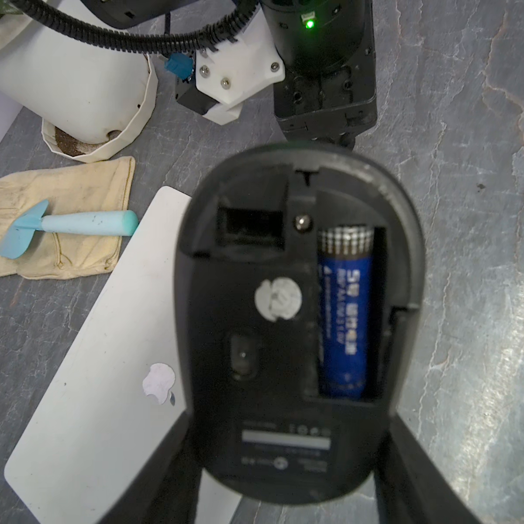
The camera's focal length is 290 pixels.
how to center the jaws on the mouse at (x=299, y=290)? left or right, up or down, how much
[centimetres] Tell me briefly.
It needs 0.4 cm right and 5.3 cm up.
